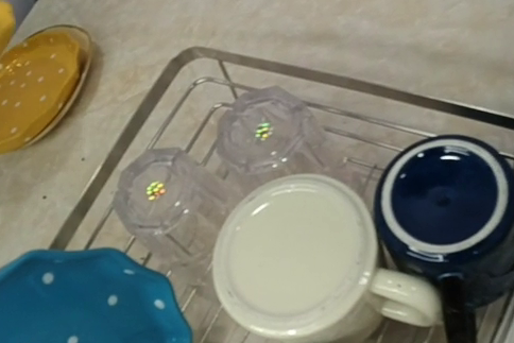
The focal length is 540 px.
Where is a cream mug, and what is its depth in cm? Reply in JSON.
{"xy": [300, 279], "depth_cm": 29.7}
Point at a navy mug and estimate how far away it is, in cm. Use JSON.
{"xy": [448, 216], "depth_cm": 28.5}
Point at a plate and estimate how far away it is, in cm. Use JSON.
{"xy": [60, 312], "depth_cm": 31.2}
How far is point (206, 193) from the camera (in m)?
0.359
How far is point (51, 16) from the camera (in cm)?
75.7
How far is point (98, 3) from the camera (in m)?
0.727
